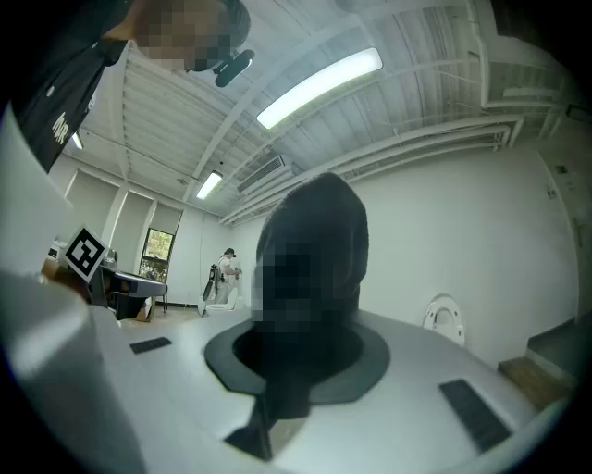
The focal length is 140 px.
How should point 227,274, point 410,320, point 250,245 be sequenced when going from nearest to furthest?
point 410,320 → point 227,274 → point 250,245

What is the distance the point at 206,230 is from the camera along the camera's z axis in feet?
11.907

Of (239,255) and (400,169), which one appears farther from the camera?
(239,255)

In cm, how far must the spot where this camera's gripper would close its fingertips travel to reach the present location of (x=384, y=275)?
158.8

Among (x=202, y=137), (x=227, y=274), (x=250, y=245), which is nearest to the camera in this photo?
(x=202, y=137)

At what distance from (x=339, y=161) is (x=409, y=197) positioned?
94.3 centimetres

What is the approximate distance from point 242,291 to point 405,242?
315.5 cm

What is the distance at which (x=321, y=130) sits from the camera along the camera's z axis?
153.9 cm

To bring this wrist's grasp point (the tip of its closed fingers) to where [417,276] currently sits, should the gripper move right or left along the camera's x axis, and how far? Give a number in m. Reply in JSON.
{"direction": "right", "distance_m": 1.182}

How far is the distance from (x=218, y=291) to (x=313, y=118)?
10.980ft

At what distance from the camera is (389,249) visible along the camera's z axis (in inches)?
54.28

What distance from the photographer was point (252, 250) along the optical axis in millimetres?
3081

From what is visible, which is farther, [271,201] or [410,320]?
[271,201]

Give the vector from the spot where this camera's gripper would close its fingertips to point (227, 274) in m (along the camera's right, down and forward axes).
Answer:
(-1.426, 0.751, 2.418)

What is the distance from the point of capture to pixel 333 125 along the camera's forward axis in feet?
4.755

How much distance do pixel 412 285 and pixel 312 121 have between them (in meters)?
2.132

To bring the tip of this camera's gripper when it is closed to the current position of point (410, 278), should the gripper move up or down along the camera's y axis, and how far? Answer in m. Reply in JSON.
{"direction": "down", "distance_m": 0.396}

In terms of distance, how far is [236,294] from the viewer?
2539 millimetres

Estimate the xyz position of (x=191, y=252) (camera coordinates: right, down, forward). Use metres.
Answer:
(-2.932, 0.498, 3.205)

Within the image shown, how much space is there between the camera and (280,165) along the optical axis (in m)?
1.843

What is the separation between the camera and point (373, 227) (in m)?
1.568

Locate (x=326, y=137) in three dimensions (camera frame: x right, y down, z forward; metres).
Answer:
(0.362, -1.281, 1.628)

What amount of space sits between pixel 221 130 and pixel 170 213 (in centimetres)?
312.4

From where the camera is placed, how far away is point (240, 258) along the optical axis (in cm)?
336.2

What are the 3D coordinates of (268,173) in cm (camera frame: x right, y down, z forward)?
(-47.5, -92.4, 202.0)

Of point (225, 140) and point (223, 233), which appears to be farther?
point (223, 233)

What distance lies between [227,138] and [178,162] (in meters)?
1.274
